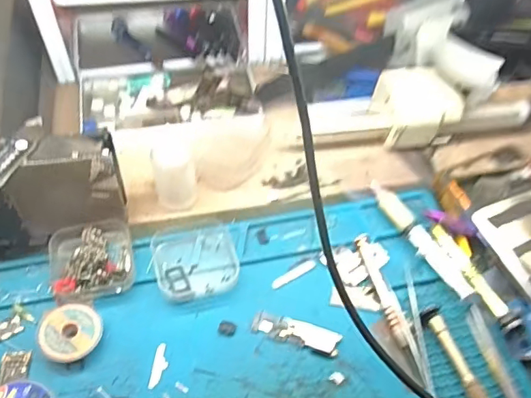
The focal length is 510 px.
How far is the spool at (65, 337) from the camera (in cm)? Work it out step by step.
Edge pixels: (37, 332), (103, 332)
Real size ~ 4.8 cm
Size in the image = 103 - 37 = 66 px
Depth = focal length * real size / size in the image = 510 * 4.8 / 66 = 37.1 cm
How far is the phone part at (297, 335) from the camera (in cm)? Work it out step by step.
Edge pixels: (253, 318), (338, 346)
Real size ~ 6.6 cm
Size in the image = sqrt((338 - 253)**2 + (346 - 318)**2) = 89 px
Depth = focal length * real size / size in the image = 510 * 6.6 / 89 = 37.8 cm
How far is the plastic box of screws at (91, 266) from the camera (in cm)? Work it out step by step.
Edge pixels: (48, 261), (133, 261)
Real size ~ 6.7 cm
Size in the image = 133 - 48 = 85 px
Depth = focal length * real size / size in the image = 510 * 6.7 / 85 = 40.2 cm
